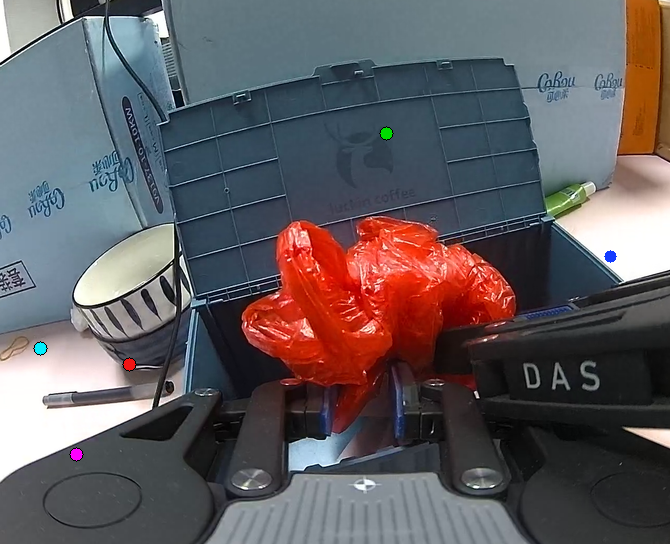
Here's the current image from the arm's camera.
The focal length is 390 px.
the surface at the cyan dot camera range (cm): 34.2
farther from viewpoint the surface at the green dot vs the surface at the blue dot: surface at the blue dot
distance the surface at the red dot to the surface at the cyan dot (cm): 18.4
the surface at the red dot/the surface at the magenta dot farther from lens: surface at the red dot
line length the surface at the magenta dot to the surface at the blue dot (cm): 41.3
